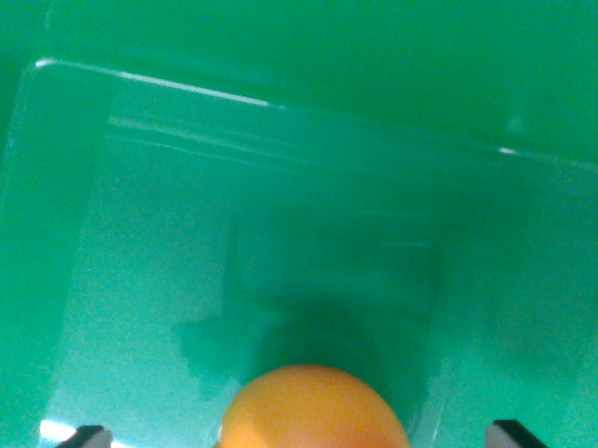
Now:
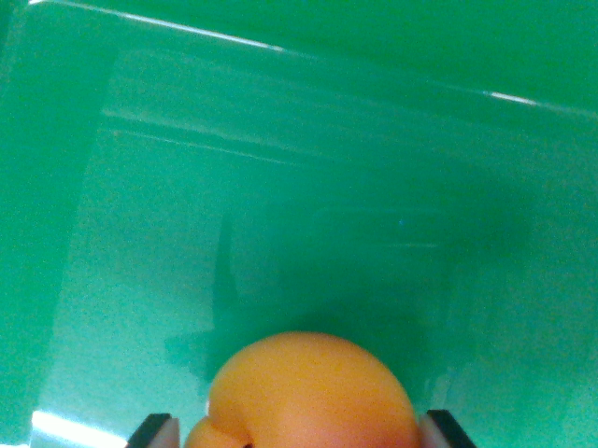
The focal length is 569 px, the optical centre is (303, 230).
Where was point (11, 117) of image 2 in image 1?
[22, 166]
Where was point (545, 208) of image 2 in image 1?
[501, 241]
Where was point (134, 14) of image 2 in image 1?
[131, 73]
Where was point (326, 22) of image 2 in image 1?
[302, 81]
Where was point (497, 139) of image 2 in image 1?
[457, 180]
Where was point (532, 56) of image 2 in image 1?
[483, 110]
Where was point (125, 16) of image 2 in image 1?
[124, 75]
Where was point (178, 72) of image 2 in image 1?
[172, 124]
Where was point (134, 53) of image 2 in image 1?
[131, 108]
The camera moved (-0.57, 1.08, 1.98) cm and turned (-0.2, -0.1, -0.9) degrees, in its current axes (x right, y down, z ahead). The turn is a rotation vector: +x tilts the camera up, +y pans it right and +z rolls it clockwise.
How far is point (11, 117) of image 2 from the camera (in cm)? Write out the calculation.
Match in image 1: (22, 166)
Lens distortion: small
With the camera's turn undone = (22, 166) rotated by (0.2, 0.1, 0.9) degrees = (24, 160)
Parallax in y = 160 - 117 = 43 px
Pixels from centre = 160 - 230 = -70 px
Depth = (focal length * move down - pixels from centre * move ahead) / parallax = (569 * 1.08 - (-70) * 1.98) / 43 = (614.52 - (-138.6)) / 43 = 753.12 / 43 = 17.5 cm
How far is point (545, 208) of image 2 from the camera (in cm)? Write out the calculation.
Match in image 1: (501, 241)
Lens distortion: small
With the camera's turn undone = (501, 241) rotated by (0.2, 0.1, 0.9) degrees = (502, 242)
Parallax in x = 502 - 545 = -43 px
Pixels from centre = 502 - 303 = 199 px
Depth = (focal length * move right - pixels from centre * move ahead) / parallax = (569 * (-0.57) - 199 * 1.98) / (-43) = (-324.33 - 394.02) / (-43) = -718.35 / (-43) = 16.7 cm
